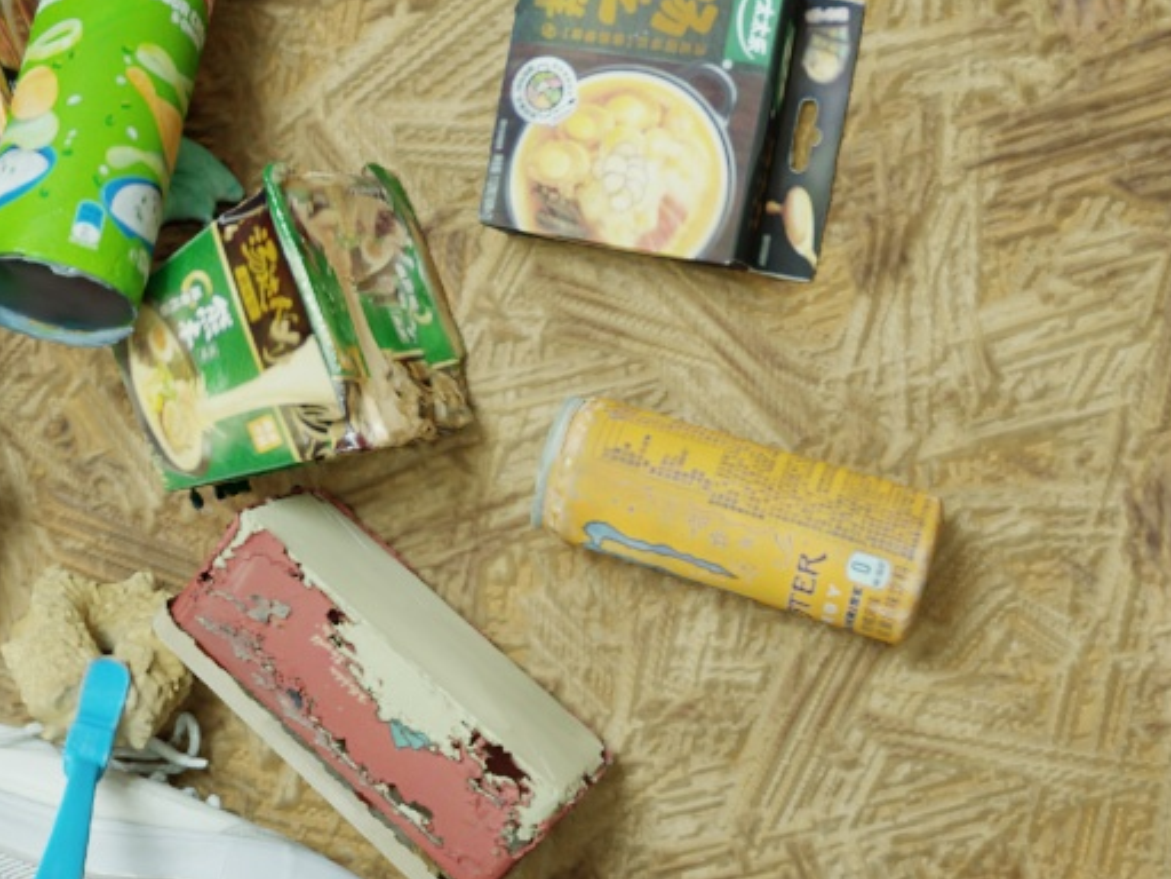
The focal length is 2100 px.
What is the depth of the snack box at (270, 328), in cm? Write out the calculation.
Endpoints: (123, 378), (436, 273)
Actual span: about 13.1 cm
Span in the image = sqrt((436 - 123)^2 + (378 - 273)^2) = 330 px
Distance = focal length * actual span / span in the image = 2100 * 13.1 / 330 = 83.4 cm
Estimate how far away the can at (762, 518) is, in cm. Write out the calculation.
Endpoints: (540, 458), (928, 573)
Actual span: about 15.3 cm
Span in the image = sqrt((928 - 540)^2 + (573 - 458)^2) = 405 px
Distance = focal length * actual span / span in the image = 2100 * 15.3 / 405 = 79.3 cm
